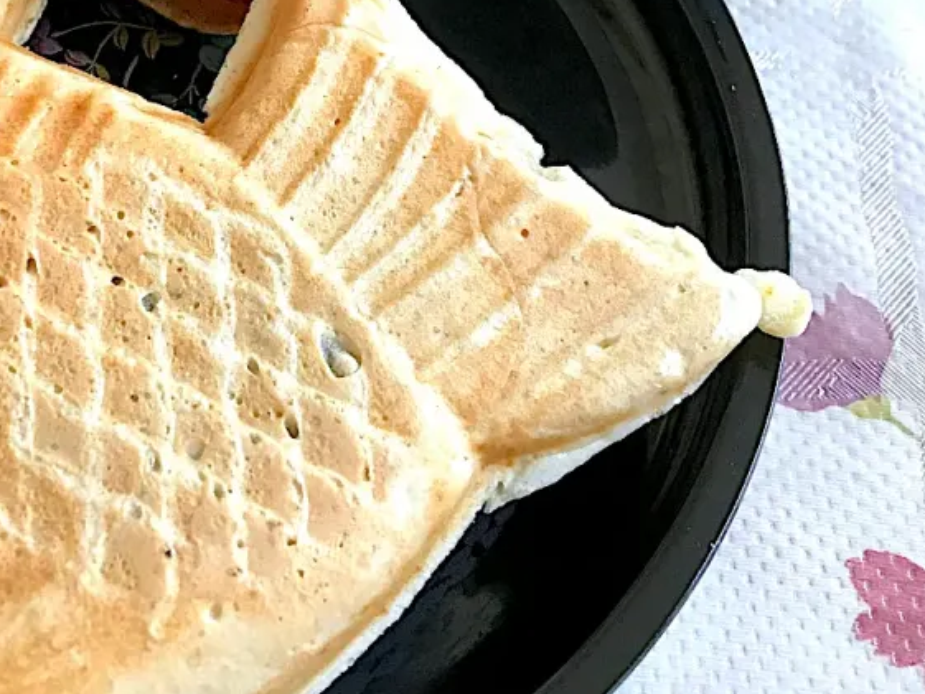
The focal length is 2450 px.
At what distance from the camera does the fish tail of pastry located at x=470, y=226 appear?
Approx. 10.0 inches

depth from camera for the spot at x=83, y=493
Approx. 9.2 inches

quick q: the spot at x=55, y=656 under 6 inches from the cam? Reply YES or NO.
NO

